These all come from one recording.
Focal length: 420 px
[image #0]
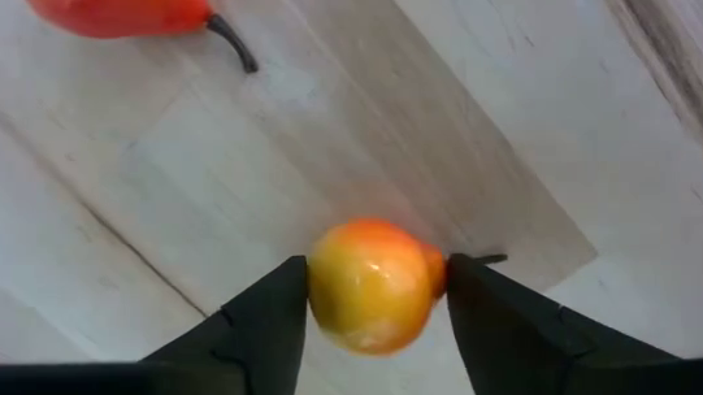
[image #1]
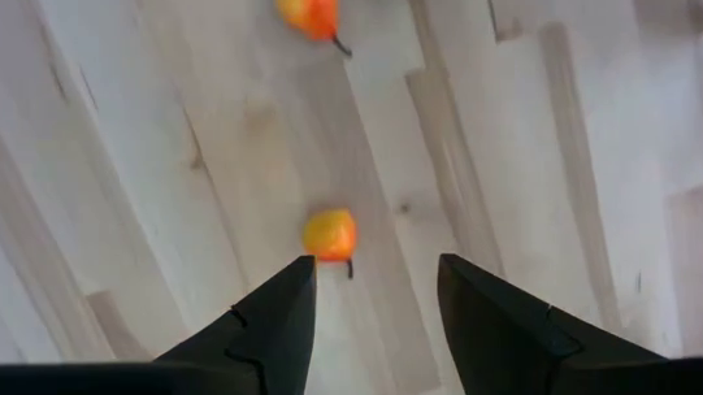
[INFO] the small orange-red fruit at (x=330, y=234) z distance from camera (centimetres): 22
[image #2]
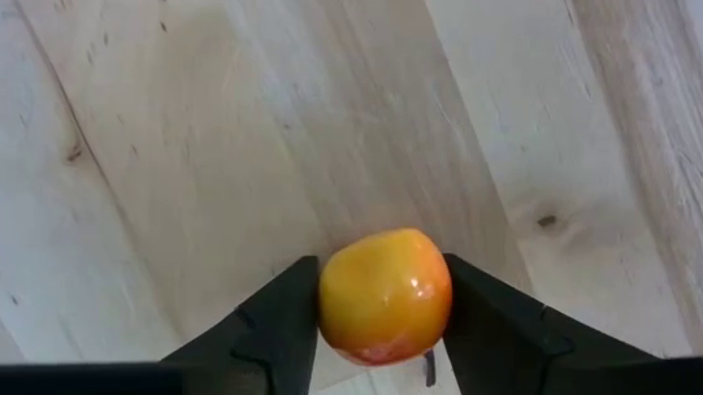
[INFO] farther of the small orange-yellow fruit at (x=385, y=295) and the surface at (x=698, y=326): surface at (x=698, y=326)
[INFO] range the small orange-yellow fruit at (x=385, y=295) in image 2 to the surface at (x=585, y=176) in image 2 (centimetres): 6
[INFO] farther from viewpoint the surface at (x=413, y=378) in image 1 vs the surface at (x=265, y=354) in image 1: surface at (x=413, y=378) in image 1
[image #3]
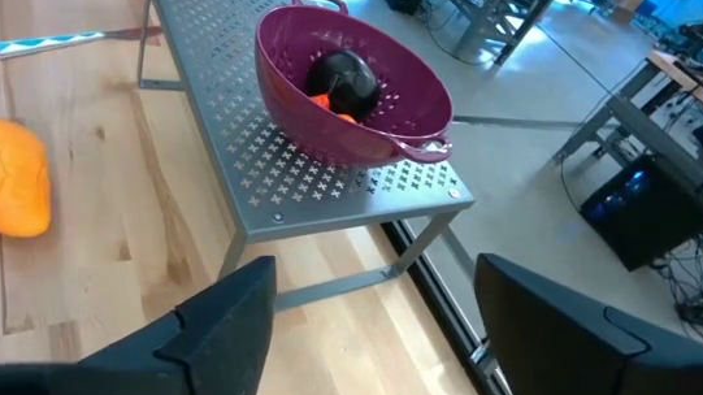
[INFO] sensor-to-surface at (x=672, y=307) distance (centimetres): 229
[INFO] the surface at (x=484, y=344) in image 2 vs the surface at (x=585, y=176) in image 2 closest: surface at (x=484, y=344) in image 2
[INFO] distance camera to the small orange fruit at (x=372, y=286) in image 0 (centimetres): 9
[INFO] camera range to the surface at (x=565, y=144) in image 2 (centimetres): 10
